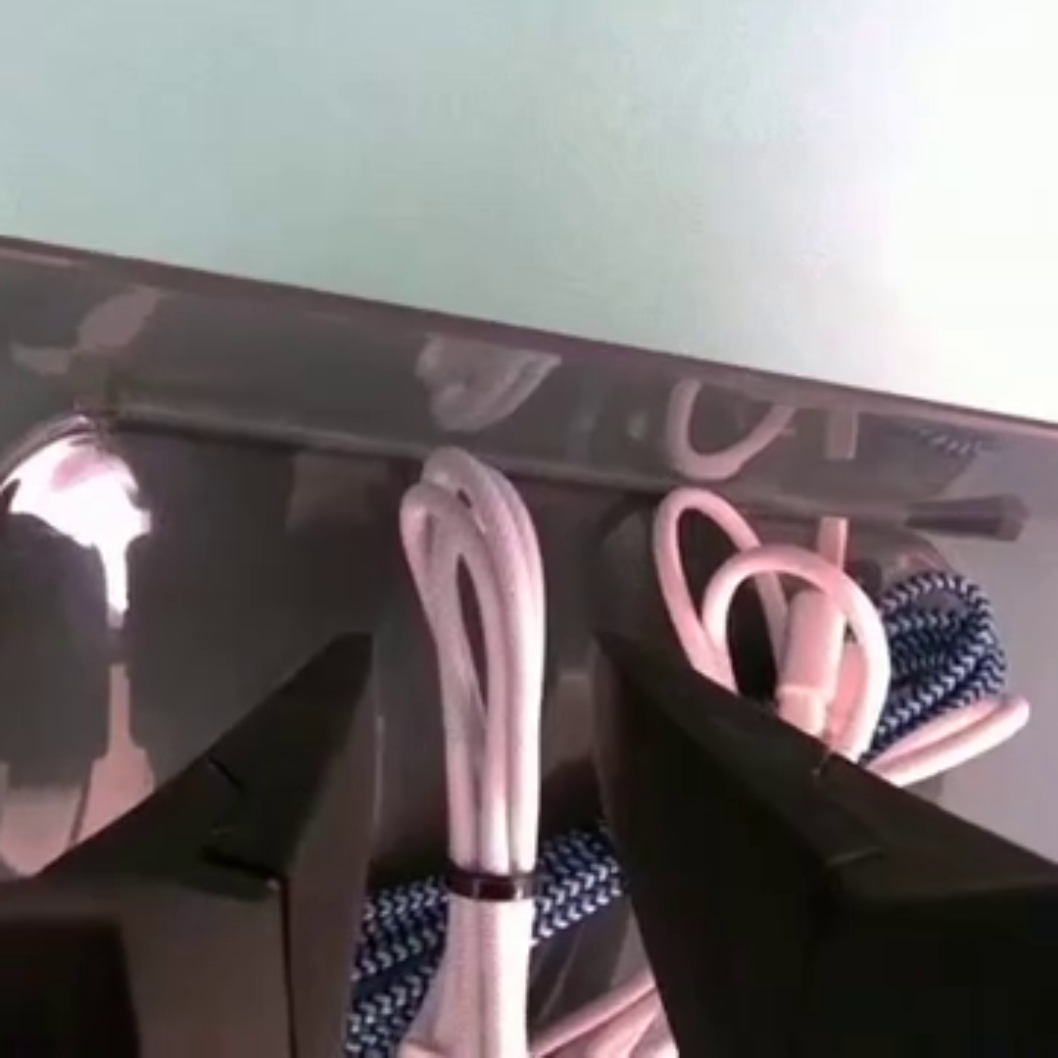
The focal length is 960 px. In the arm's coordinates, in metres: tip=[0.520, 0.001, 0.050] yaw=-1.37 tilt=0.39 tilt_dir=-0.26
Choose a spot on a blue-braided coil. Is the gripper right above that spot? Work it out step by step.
Blue-braided coil: pixel (938, 636)
Going straight down, the gripper lands at: (489, 671)
Offset right in the image ≈ 0.083 m
Offset up in the image ≈ 0.000 m
Image right, in the arm's axes = (cos(yaw), sin(yaw)) = (cos(-1.37), sin(-1.37)) = (0.199, -0.980)
Image up, in the arm's axes = (-sin(yaw), cos(yaw)) = (0.980, 0.199)
Move = offset right × image right + offset up × image up = 0.083 × (0.199, -0.980) + 0.000 × (0.980, 0.199) = (0.017, -0.081) m
New position = tip + move = (0.520, 0.001) + (0.017, -0.081) = (0.537, -0.080) m
Distance to move = √(0.017² + (-0.081)²) = 0.083 m
Lined up (within 0.02 m)? 0.083 ≥ 0.02, so no
